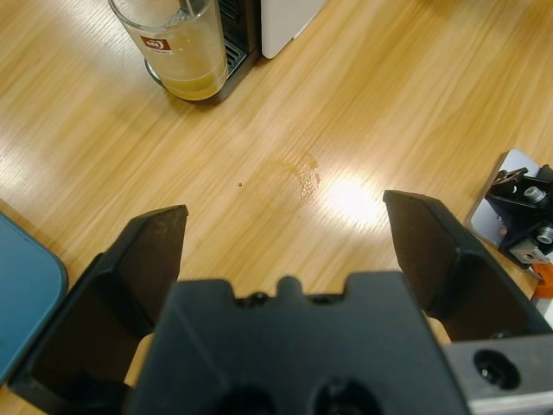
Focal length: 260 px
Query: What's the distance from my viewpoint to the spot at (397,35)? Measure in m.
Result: 0.299 m
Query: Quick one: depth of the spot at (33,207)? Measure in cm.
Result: 24.4 cm
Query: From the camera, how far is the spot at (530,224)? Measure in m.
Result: 0.247 m
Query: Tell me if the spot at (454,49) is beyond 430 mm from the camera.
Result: No
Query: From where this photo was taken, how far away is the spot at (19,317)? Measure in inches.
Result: 9.0 in
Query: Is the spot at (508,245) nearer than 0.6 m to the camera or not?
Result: Yes
